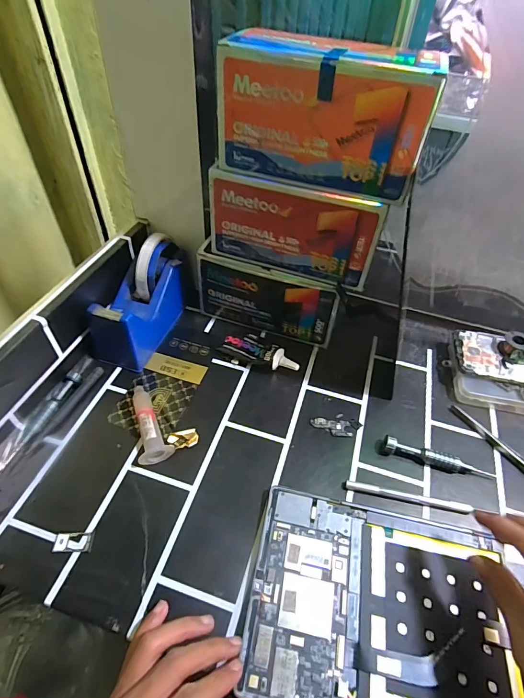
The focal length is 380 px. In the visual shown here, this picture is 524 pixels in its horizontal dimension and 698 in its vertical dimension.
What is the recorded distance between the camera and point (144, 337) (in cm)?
43.3

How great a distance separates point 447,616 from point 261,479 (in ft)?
0.593

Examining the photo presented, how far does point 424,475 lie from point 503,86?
0.366 m

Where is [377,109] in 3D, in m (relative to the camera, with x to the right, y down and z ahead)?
(0.089, -0.185, 0.289)

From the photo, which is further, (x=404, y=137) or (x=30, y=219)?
(x=30, y=219)

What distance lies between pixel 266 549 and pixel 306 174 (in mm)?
329

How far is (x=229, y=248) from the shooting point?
0.422 meters

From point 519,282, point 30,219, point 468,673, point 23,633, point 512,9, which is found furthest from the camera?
point 30,219

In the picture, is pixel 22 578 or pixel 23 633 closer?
pixel 22 578

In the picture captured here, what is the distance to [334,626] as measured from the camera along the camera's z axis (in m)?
0.286

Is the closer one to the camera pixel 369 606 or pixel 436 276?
pixel 369 606

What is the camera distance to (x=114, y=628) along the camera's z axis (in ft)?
0.917

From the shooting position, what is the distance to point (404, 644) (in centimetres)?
28.0

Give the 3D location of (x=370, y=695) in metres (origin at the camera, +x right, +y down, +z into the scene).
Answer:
(0.076, 0.242, 0.262)

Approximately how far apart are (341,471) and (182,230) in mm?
359

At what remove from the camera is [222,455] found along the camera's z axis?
1.234 ft

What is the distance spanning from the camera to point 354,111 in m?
0.293

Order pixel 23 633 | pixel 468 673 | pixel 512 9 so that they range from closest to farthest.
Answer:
pixel 468 673 → pixel 512 9 → pixel 23 633

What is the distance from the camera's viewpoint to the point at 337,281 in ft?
1.313

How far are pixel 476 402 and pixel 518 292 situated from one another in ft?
0.468

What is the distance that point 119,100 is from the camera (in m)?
0.382

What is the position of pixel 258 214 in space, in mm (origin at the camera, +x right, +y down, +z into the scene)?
(-4, -138, 384)

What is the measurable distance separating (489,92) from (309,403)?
0.342 m
